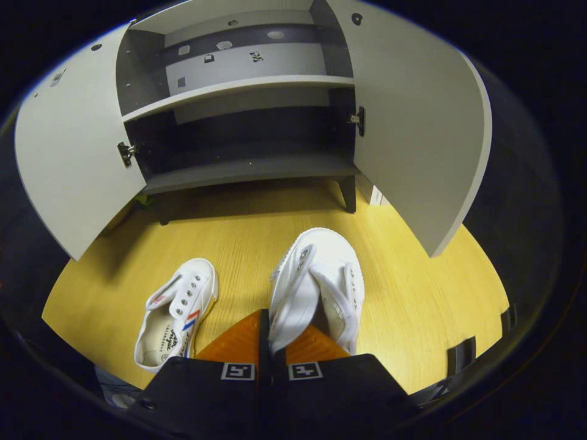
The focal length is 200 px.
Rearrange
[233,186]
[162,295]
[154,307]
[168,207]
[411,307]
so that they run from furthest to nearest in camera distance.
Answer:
[233,186] → [168,207] → [411,307] → [162,295] → [154,307]

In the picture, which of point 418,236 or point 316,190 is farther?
point 316,190

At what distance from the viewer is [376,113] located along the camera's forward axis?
8.73 inches

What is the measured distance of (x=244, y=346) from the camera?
0.085m

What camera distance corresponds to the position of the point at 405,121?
0.549 feet

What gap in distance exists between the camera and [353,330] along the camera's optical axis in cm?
11.0

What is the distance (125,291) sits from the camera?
0.247m

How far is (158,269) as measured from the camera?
11.90 inches

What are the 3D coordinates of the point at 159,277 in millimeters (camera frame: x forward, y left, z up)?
(287, 249, -124)

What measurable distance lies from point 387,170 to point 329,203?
0.779 ft

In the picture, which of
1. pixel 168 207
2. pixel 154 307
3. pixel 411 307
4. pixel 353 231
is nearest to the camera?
pixel 154 307

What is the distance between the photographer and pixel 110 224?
387 millimetres

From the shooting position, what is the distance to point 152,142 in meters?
0.359

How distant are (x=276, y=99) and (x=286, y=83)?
0.930 feet

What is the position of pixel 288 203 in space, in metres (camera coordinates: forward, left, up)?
(0.473, 0.011, 0.046)

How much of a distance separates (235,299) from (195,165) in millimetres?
353

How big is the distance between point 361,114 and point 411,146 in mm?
136

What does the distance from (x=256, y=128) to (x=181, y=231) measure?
1.364 feet

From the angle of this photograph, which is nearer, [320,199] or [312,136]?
[320,199]

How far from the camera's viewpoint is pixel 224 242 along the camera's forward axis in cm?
36.6

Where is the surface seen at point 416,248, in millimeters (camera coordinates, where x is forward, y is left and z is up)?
(339, -257, -63)

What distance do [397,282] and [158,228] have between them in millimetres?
544

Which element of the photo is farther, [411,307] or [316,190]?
[316,190]
